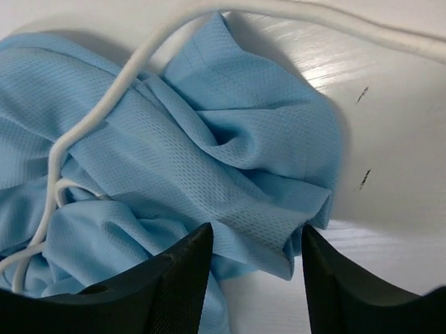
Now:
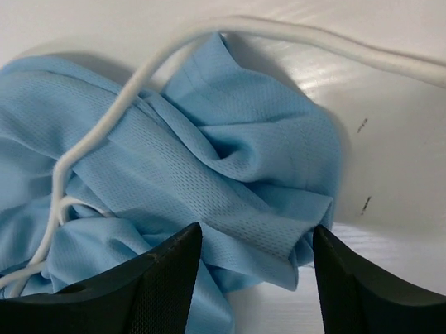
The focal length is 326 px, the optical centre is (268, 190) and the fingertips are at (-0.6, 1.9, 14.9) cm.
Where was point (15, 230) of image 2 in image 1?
[12, 210]
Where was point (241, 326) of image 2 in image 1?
[234, 313]
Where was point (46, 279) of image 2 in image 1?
[46, 261]
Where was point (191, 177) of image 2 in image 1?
[188, 163]
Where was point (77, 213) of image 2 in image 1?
[73, 196]
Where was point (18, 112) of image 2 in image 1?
[13, 90]
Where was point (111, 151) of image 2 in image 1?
[108, 134]
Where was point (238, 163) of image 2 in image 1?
[236, 149]
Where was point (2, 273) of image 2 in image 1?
[2, 254]
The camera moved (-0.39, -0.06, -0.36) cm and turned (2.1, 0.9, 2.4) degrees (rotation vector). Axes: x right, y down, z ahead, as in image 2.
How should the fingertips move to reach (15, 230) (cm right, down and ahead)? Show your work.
Match in image 1: (12, 210)
Lens distortion: small
Corrected for the turn = (12, 210) rotated by (-2.1, -0.9, -2.4) degrees = (4, 233)
Parallax in x = 4 - 15 = -11 px
Pixels from centre = 4 - 268 = -264 px
Depth = (focal length * move right - pixels from centre * move ahead) / parallax = (326 * (-0.39) - (-264) * (-0.36)) / (-11) = (-127.14 - 95.04) / (-11) = -222.18 / (-11) = 20.2 cm
Right of the camera ≈ -16.0 cm
Down from the camera ≈ 2.5 cm
From the fingertips = (right, down, depth) - fingertips = (-16.0, 2.5, 20.2) - (-0.6, 1.9, 14.9) = (-15.4, 0.6, 5.3) cm
If I closed now, would that point be between the fingertips? no
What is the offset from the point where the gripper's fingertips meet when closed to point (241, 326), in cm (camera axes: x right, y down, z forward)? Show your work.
Match in image 1: (234, 313)
Lens distortion: small
Corrected for the turn = (234, 313) rotated by (-2.1, -0.9, -2.4) degrees = (234, 329)
Parallax in x = 234 - 241 = -7 px, too small to triangulate
Estimated depth ≈ 20.0 cm
Right of the camera = (x - centre x) * depth / focal length = (241 - 268) * 20.0 / 326 = -1.7 cm
Down from the camera = (y - centre y) * depth / focal length = (326 - 190) * 20.0 / 326 = 8.3 cm
From the fingertips = (right, down, depth) - fingertips = (-1.7, 8.3, 20.0) - (-0.6, 1.9, 14.9) = (-1.1, 6.4, 5.1) cm
If I closed now, would that point be between the fingertips? no
